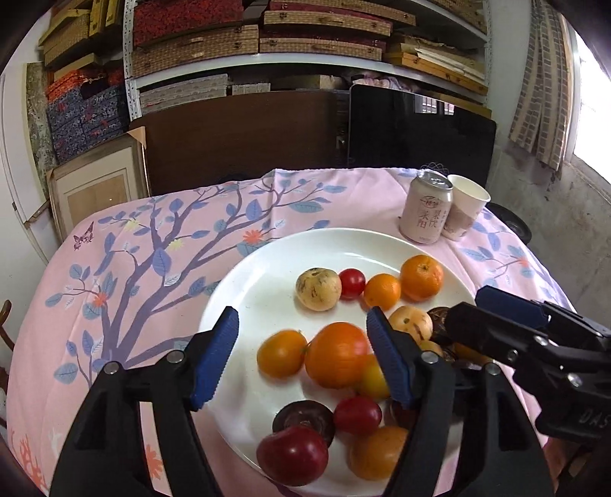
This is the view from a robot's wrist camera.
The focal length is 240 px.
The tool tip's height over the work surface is 7.9 centimetres.
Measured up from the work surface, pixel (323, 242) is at 2.3 centimetres.
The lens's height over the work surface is 19.3 centimetres.
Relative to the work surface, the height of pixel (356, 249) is 1.8 centimetres.
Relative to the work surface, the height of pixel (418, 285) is 3.3 centimetres.
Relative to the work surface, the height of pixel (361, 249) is 1.8 centimetres.
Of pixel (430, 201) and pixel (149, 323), pixel (149, 323) is lower.
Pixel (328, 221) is 0.0 centimetres above the work surface.
